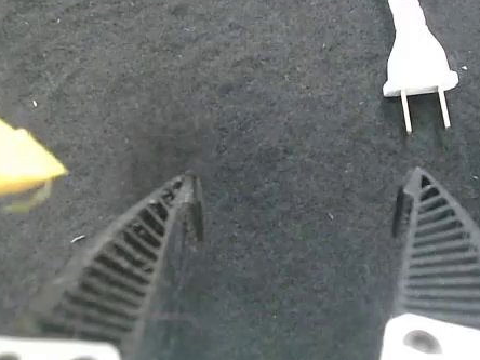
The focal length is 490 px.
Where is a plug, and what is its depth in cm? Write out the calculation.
Pixel: (418, 69)
Edges: (388, 60), (448, 64)
Apparent size = sqrt((448 - 388)**2 + (64 - 60)**2) = 60 px
Real size ~ 2.0 cm
Depth = focal length * real size / apparent size = 490 * 2.0 / 60 = 16.3 cm
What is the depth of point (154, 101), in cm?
17.3
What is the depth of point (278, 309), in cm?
15.3
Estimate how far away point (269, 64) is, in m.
0.181
